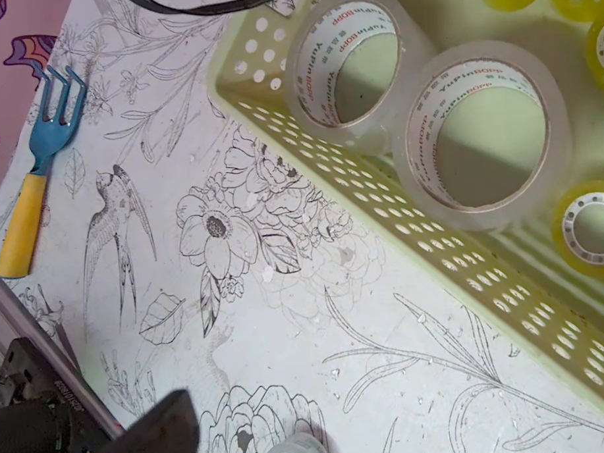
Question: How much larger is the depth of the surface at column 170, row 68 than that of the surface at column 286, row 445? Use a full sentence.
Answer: Along the optical axis, the surface at column 170, row 68 lies beyond the surface at column 286, row 445 by 12.1 centimetres.

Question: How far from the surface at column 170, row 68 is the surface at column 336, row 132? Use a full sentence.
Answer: The surface at column 336, row 132 and the surface at column 170, row 68 sit about 23.9 centimetres from each other.

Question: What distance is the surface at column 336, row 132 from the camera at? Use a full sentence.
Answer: From the lens, the surface at column 336, row 132 is about 27.9 centimetres away.

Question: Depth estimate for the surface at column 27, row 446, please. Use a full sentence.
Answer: The z-distance from the camera to the surface at column 27, row 446 is 45.2 centimetres.

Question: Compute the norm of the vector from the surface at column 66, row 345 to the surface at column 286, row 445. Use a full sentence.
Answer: The actual distance between the surface at column 66, row 345 and the surface at column 286, row 445 is close to 28.0 centimetres.

